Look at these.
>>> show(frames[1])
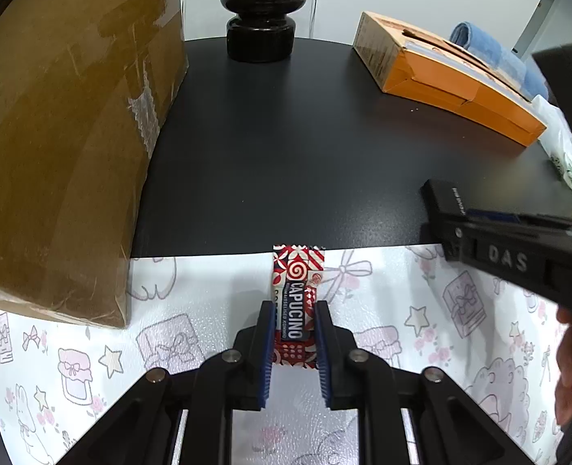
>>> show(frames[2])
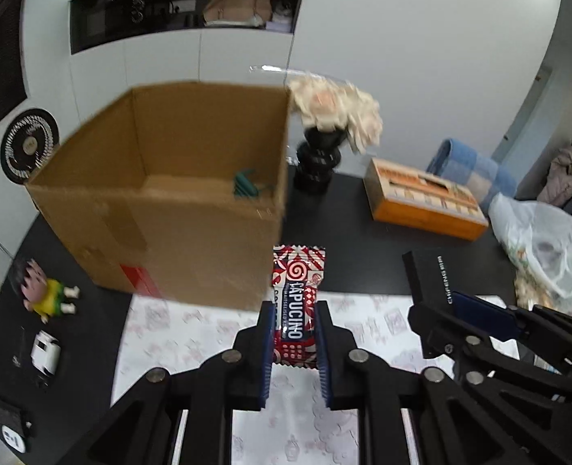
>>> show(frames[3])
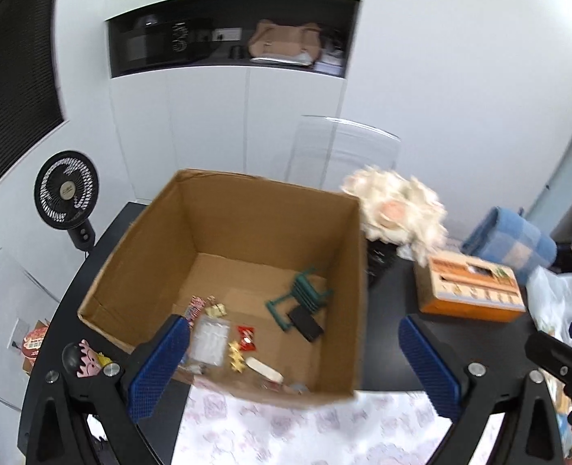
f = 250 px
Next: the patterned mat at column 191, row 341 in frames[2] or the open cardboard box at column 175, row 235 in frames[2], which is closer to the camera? The open cardboard box.
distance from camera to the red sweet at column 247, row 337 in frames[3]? ~38.0 cm.
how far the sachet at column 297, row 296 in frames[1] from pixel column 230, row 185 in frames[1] ~8.1 cm.
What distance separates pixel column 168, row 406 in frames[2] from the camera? ~5.7 cm.
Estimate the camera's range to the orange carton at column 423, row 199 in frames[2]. ~46.8 cm.
